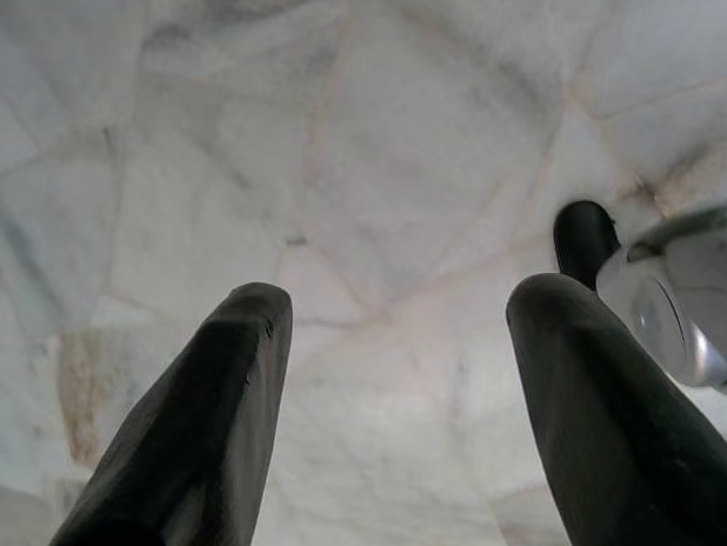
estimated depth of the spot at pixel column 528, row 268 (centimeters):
60
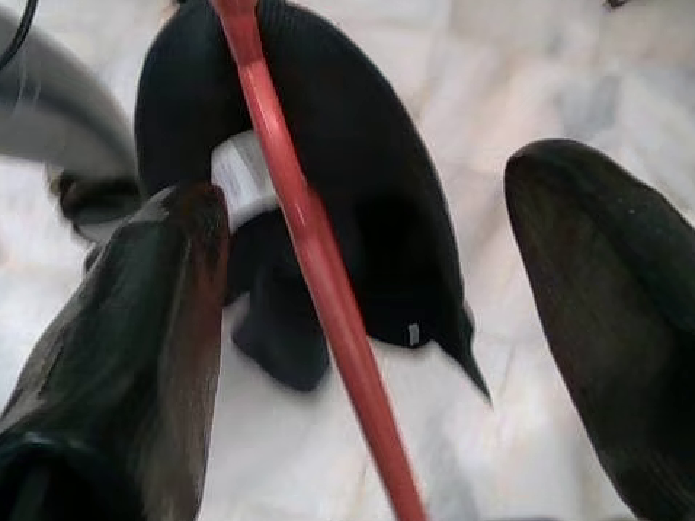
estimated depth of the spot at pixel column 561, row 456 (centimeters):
76
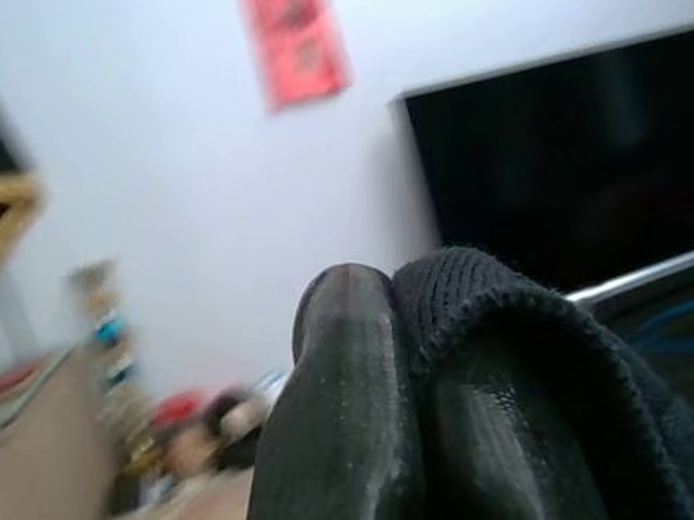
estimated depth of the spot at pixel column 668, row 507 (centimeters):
6
